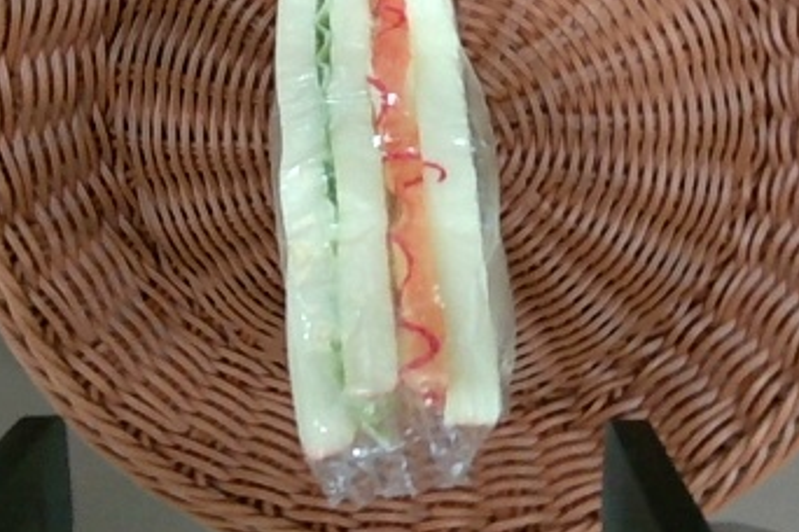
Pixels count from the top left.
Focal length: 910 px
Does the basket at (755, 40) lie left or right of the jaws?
right
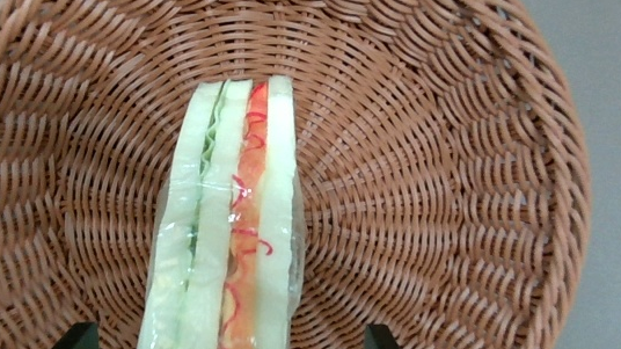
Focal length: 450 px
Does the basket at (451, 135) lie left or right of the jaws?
right
